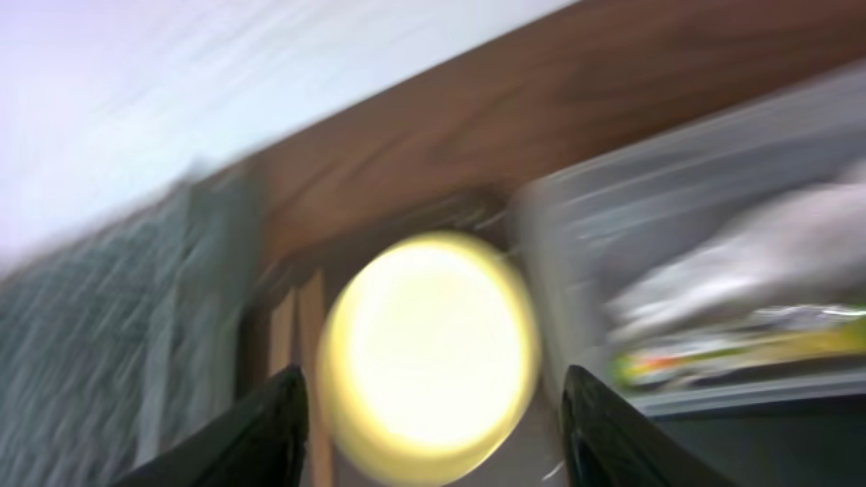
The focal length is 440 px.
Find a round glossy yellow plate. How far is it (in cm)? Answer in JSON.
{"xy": [428, 349], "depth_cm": 36.7}
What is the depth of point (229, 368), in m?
0.424
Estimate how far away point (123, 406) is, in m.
0.511
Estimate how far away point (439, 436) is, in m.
0.342
